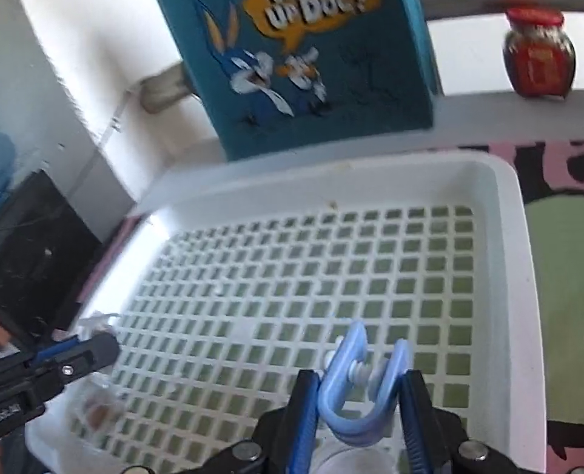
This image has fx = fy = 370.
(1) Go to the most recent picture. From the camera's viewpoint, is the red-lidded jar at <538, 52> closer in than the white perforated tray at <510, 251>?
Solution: no
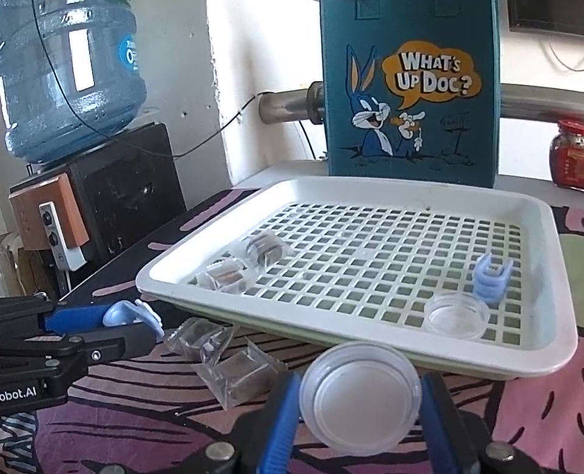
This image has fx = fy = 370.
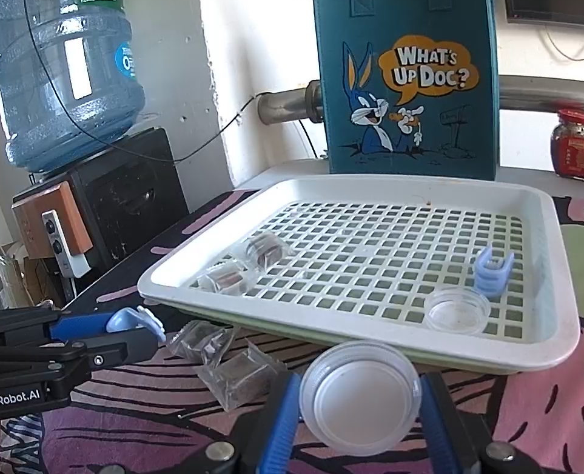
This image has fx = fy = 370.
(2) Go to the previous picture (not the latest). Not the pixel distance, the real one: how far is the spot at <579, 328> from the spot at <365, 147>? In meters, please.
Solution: 0.411 meters
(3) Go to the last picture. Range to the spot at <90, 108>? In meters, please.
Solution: 0.458 meters
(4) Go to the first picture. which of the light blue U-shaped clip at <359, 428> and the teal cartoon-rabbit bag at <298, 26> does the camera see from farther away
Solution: the teal cartoon-rabbit bag
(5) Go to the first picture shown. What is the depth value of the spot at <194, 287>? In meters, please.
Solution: 0.269 meters
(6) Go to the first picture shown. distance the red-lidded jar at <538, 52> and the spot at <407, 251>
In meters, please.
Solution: 0.277 meters
